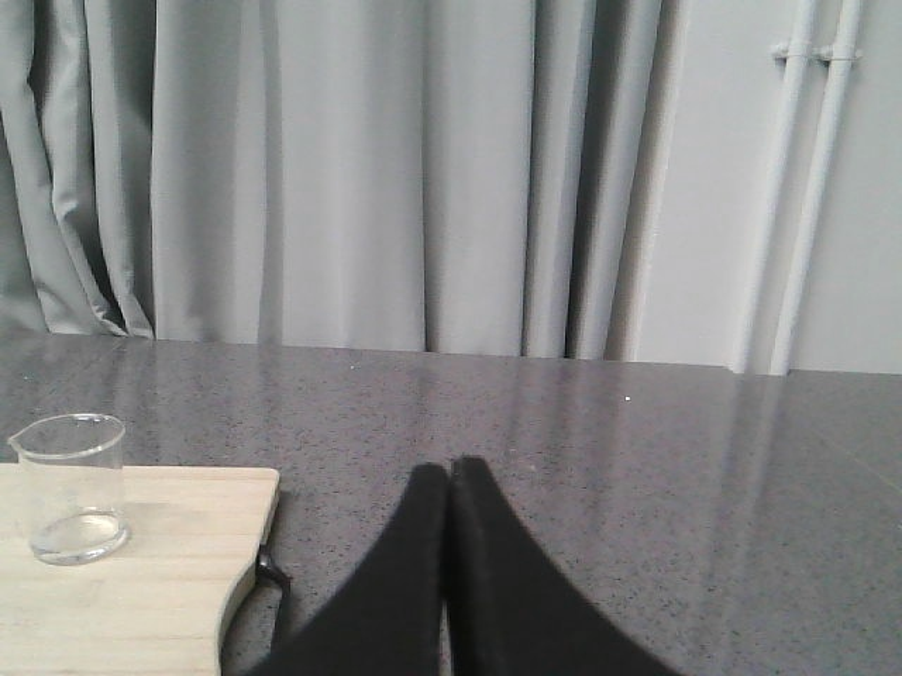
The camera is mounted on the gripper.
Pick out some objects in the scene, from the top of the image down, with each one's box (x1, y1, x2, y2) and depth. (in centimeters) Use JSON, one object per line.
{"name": "gray curtain", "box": [0, 0, 660, 358], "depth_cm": 75.4}
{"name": "white pipe", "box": [768, 0, 863, 375], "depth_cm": 72.0}
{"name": "white pipe", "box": [730, 0, 819, 373], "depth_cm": 71.4}
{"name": "clear glass cup", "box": [8, 413, 130, 565], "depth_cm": 33.3}
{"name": "light wooden board", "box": [0, 465, 279, 676], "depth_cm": 32.0}

